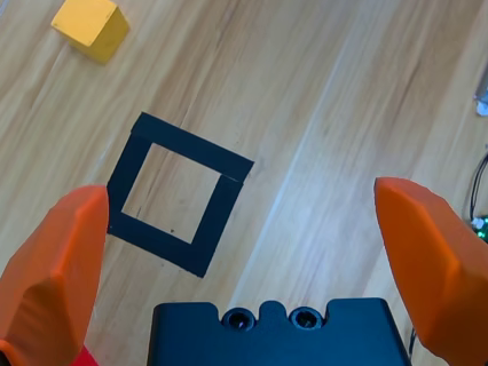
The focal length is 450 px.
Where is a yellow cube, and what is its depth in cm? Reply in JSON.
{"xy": [89, 20], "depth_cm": 34.6}
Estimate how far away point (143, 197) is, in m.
0.368
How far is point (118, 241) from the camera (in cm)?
36.5
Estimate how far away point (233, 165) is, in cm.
36.8
